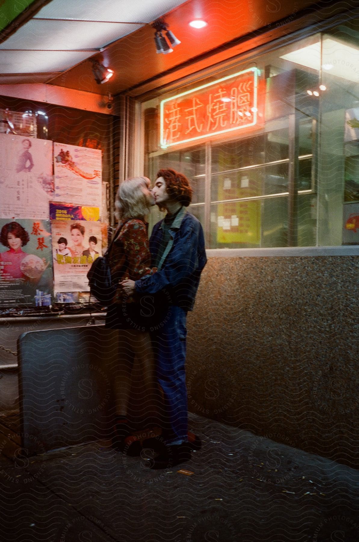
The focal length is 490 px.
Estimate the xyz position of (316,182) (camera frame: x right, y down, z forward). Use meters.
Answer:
(1.01, -0.65, 3.65)

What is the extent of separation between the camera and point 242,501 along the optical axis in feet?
9.24

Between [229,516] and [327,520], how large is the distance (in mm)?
524

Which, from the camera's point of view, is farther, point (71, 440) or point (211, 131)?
point (211, 131)

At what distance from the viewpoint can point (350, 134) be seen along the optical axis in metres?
3.44

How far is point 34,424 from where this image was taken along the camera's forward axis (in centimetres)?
342

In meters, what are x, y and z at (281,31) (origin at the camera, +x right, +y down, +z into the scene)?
(0.79, -1.85, 3.81)

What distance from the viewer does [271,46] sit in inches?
156

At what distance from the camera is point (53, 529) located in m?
2.44

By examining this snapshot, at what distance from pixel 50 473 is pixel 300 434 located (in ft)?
5.78

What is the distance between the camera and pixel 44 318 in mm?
4703

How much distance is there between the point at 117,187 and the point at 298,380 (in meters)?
2.85

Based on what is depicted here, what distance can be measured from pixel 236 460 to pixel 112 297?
1.43m

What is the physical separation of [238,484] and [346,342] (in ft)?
3.83

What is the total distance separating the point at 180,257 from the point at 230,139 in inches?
58.6

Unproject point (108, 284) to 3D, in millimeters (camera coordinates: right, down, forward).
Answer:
(-496, 96, 3455)

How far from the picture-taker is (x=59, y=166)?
4.87m

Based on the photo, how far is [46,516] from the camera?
256 centimetres

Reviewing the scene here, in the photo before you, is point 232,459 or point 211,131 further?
point 211,131

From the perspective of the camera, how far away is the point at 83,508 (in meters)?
2.67
